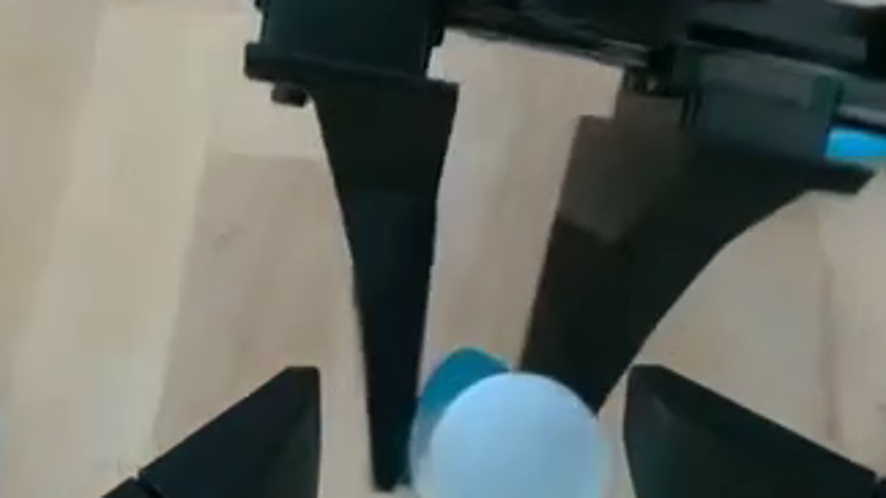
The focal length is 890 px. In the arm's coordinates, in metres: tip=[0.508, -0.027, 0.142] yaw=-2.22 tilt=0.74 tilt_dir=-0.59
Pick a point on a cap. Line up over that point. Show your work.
Cap: at (509, 466)
Where the gripper would land: (469, 396)
Gap right in the picture: about 0.005 m
Gap up in the picture: about -0.009 m
Picture right, in the arm's axes = (cos(yaw), sin(yaw)) = (cos(-2.22), sin(-2.22)) = (-0.605, -0.797)
Picture up, in the arm's axes = (-sin(yaw), cos(yaw)) = (0.797, -0.605)
Move = gap right * picture right + gap up * picture up = 0.005 * (-0.605, -0.797) + (-0.009) * (0.797, -0.605) = (-0.010, 0.001) m
Goal = tip + move = (0.508, -0.027) + (-0.010, 0.001) = (0.498, -0.026) m
Distance to move = sqrt((-0.010)^2 + 0.001^2) = 0.010 m
Lined up before moving (within 0.02 m)? 0.010 < 0.02, so yes
